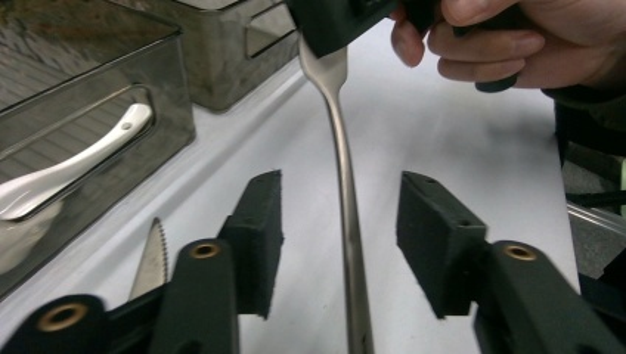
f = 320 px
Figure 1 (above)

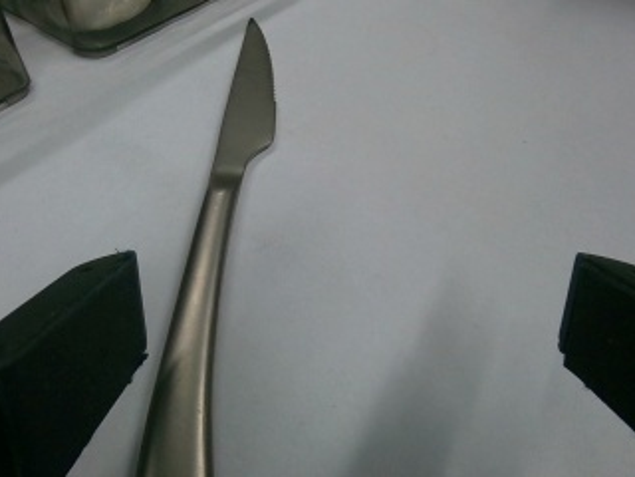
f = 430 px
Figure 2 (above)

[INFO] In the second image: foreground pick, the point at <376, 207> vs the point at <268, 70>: The point at <376, 207>
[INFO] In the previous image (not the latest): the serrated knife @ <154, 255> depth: 6.5 inches
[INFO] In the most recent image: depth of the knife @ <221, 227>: 5.6 inches
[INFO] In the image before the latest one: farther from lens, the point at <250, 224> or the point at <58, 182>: The point at <58, 182>
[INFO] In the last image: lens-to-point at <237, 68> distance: 7.7 inches
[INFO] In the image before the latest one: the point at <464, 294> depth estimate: 2.8 inches
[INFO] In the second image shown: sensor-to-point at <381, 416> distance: 4.6 inches
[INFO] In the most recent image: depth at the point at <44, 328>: 2.4 inches
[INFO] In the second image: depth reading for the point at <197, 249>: 5.3 inches
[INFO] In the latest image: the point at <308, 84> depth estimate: 7.9 inches
